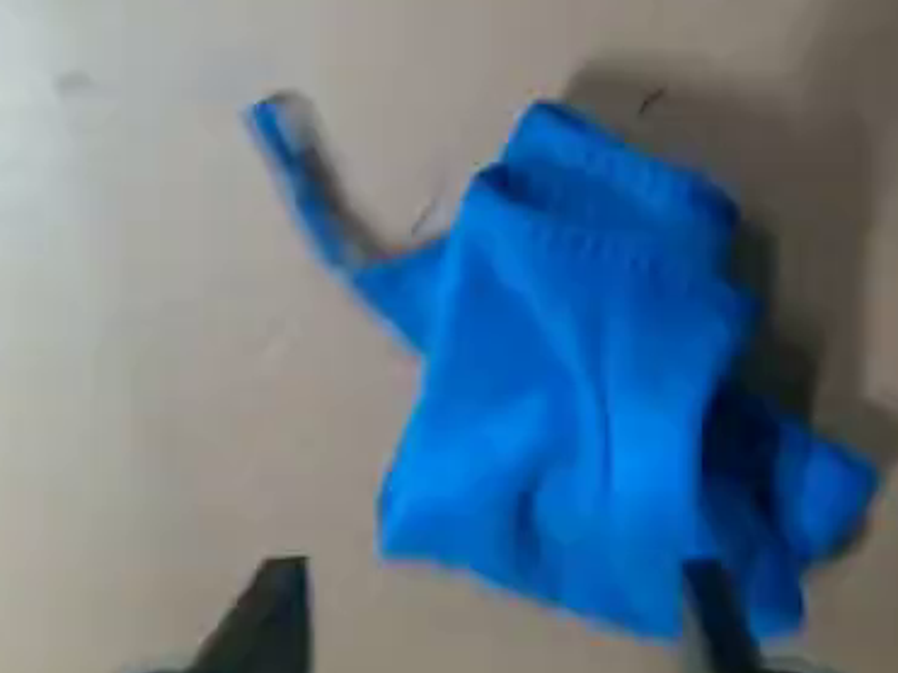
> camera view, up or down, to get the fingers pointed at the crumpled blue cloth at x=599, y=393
up
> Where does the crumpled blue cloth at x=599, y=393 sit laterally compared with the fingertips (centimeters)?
right 2 centimeters
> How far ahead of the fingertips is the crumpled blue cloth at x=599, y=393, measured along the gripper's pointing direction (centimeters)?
approximately 5 centimeters
